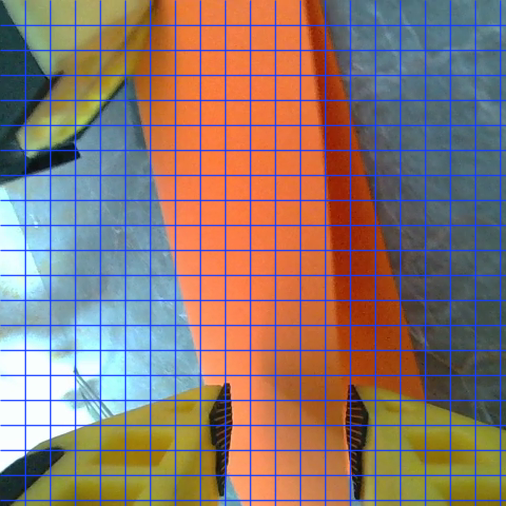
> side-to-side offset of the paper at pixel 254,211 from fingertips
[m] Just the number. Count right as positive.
-0.010
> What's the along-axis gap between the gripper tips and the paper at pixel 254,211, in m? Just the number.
0.040
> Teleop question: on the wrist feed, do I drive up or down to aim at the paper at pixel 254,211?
up
